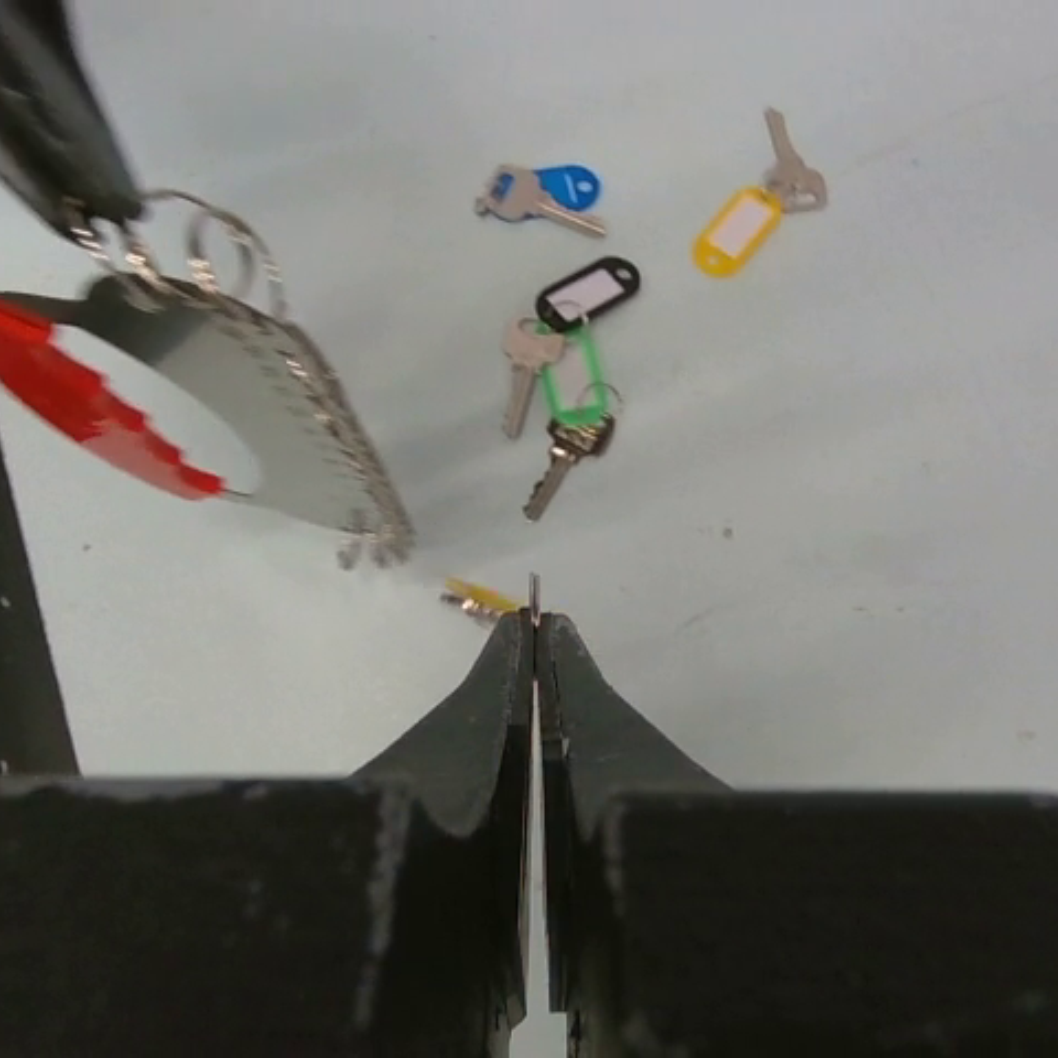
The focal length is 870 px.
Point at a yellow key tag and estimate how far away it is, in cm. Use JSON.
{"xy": [750, 214], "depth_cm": 35.9}
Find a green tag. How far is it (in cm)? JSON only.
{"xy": [574, 386], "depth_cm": 33.4}
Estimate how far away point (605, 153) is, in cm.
36.5
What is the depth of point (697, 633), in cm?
31.2
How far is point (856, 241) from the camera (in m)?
0.360
